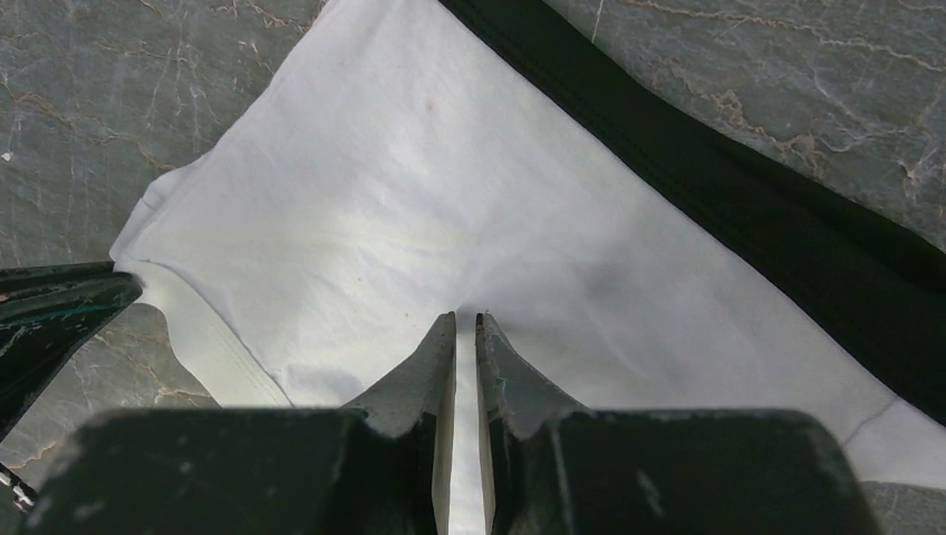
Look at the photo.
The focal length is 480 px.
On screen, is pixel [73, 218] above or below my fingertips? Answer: In the shot, pixel [73, 218] is above the fingertips.
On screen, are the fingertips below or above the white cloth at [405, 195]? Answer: In the picture, the fingertips are below the white cloth at [405, 195].
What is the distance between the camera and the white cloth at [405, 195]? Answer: About 15.9 centimetres.
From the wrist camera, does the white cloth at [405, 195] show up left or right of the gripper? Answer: Left, that's it.
